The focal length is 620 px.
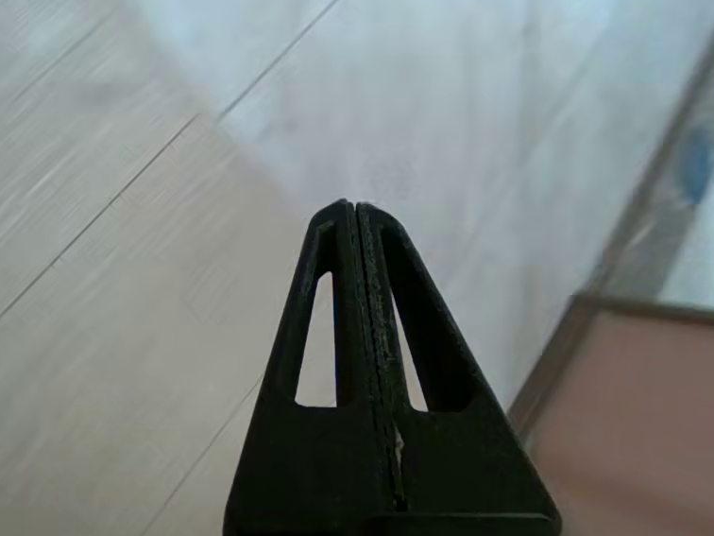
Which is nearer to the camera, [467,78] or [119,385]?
[119,385]

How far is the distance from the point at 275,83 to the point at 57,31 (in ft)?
0.65

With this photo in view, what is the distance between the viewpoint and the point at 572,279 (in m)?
0.92

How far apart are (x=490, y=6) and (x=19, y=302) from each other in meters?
0.64

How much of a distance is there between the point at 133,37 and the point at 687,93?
1.04m

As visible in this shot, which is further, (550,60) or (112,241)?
(550,60)

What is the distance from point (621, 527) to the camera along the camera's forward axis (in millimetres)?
692

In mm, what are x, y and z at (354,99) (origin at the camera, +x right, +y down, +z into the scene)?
(-4, -174, 634)

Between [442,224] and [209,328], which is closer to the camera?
[209,328]

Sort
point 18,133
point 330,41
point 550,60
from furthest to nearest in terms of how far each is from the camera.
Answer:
point 550,60
point 330,41
point 18,133

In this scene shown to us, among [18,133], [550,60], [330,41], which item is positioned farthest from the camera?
[550,60]

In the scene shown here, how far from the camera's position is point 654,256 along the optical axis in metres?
1.01

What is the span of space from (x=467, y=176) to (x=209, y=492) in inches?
18.24

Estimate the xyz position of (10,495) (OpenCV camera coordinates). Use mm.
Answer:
(-252, 166, 429)

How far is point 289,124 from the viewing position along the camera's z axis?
22.89 inches

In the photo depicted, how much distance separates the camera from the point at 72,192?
451 millimetres

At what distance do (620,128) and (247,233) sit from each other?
2.308 ft

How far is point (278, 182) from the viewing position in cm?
57.6

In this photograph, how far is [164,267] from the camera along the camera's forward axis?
504 millimetres

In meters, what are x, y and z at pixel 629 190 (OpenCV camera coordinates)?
(0.434, -0.126, 1.026)

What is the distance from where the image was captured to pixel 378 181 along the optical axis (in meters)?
0.66

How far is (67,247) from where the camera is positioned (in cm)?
45.0

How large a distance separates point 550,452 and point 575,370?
0.13m
